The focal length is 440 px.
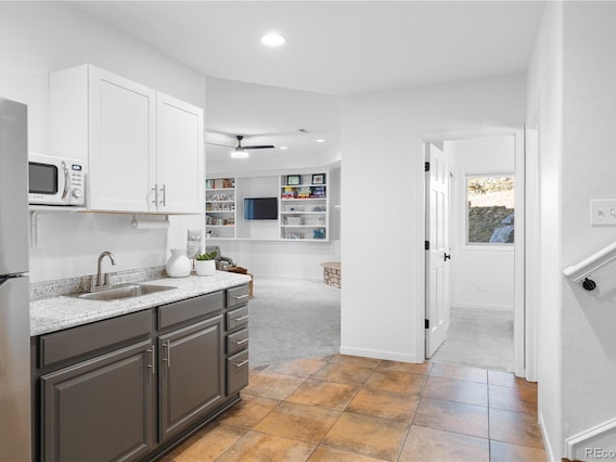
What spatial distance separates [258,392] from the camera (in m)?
3.27

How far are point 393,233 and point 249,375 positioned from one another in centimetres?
173

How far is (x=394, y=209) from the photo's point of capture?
3978 millimetres

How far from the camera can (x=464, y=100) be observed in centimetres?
377

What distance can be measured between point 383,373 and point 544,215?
186 cm

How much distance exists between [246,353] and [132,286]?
88cm

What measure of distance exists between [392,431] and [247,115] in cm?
433

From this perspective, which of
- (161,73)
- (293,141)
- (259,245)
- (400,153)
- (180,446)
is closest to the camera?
(180,446)

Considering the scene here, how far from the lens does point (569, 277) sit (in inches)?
77.7

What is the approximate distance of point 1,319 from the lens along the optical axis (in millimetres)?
1470

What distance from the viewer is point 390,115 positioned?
157 inches

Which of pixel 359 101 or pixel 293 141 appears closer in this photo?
pixel 359 101

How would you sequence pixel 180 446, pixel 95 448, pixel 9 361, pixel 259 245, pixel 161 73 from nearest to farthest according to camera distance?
pixel 9 361, pixel 95 448, pixel 180 446, pixel 161 73, pixel 259 245

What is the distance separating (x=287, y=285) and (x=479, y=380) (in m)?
5.40

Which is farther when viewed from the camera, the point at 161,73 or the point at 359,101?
the point at 359,101

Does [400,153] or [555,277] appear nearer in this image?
[555,277]

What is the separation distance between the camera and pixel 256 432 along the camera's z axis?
8.68ft

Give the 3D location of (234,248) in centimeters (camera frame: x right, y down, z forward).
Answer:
(-164, 40, 999)

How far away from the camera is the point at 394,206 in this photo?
398cm

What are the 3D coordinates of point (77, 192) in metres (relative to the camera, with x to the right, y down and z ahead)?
(-1.14, -0.19, 2.19)

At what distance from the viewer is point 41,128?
2.32m

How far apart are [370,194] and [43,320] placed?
2.90 meters

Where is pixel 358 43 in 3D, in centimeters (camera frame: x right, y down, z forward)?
(35, -128, 304)
